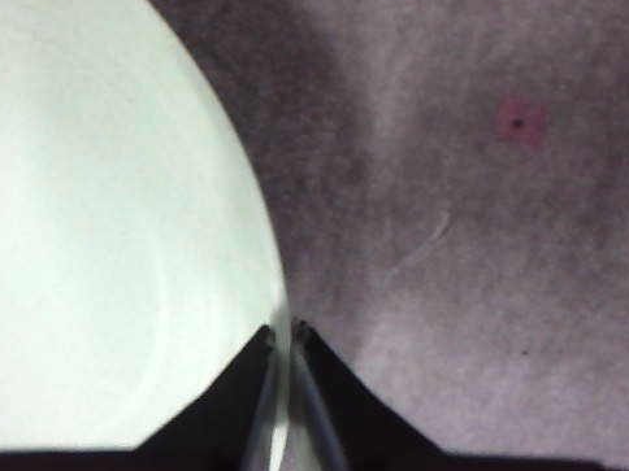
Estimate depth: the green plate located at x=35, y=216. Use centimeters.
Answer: approx. 16 centimeters
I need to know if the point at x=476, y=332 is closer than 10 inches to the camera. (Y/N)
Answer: Y
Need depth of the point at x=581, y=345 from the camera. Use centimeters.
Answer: approx. 14 centimeters
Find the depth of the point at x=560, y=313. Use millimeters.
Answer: approx. 137 millimeters
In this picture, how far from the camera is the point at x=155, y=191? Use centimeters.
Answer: approx. 15 centimeters
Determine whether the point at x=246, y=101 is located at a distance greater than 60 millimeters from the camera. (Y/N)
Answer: Y
